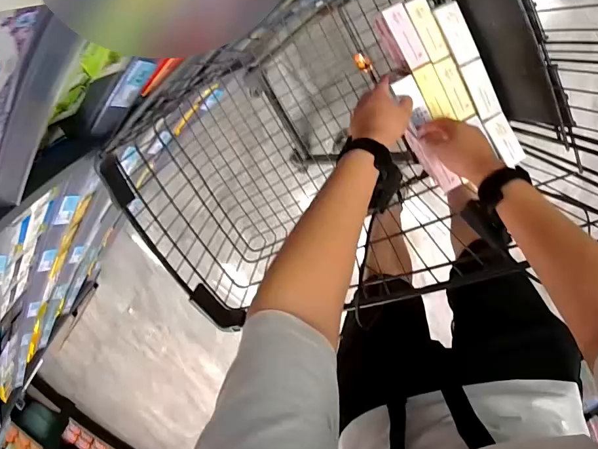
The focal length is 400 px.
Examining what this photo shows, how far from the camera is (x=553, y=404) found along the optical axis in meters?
0.448

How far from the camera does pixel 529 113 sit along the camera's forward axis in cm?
49.7

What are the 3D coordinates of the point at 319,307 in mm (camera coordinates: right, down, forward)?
(16, 72, 350)

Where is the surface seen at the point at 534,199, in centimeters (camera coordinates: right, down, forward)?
(23.3, -2.4, 35.4)

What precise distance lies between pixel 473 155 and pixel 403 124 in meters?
0.108

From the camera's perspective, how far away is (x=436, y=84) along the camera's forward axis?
563mm

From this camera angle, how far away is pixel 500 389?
0.484 meters

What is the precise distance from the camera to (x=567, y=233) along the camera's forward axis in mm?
301

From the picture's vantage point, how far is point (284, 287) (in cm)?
35.4

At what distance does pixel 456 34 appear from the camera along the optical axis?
51.5 cm

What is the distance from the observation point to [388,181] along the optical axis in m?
0.496

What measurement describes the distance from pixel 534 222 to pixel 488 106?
11.51 inches

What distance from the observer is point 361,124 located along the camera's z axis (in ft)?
1.713

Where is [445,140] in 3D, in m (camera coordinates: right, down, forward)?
(0.181, -0.107, 0.474)
